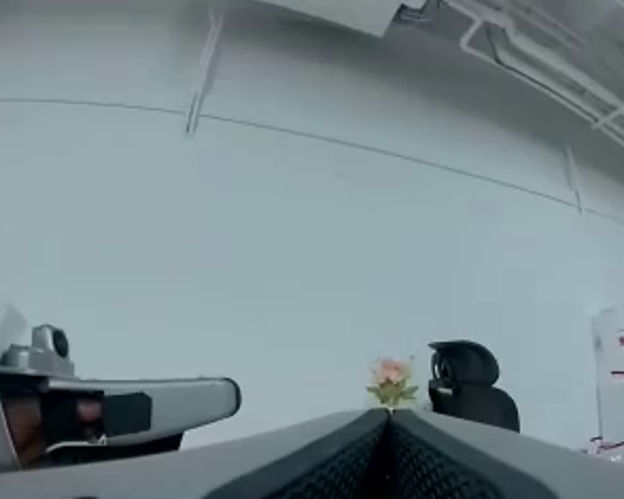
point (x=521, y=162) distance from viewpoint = 6.0 feet
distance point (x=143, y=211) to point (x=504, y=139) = 7.1 feet
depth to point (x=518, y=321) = 4.7 feet
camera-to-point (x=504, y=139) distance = 6.2 feet
